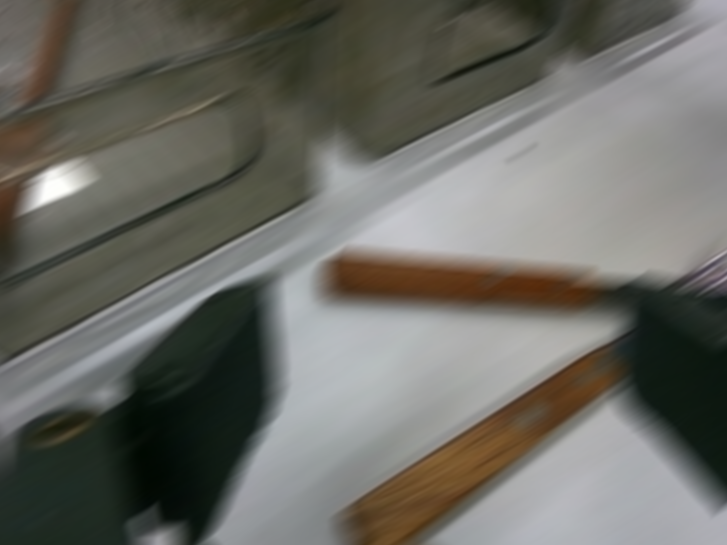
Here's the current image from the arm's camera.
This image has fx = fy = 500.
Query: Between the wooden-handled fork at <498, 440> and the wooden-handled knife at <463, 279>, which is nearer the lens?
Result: The wooden-handled fork.
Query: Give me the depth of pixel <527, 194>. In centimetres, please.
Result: 22.7 cm.
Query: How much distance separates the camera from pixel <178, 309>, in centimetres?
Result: 17.5 cm.
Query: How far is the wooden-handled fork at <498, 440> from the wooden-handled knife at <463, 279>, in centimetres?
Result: 5.9 cm.
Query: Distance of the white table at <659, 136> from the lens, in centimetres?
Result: 26.7 cm.
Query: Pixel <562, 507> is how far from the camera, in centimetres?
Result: 14.3 cm.
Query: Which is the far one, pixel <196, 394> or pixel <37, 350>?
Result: Pixel <37, 350>.
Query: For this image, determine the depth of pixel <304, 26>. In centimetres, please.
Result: 15.0 cm.
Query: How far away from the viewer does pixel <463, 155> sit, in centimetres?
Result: 23.9 cm.
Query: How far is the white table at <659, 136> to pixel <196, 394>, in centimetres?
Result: 28.9 cm.
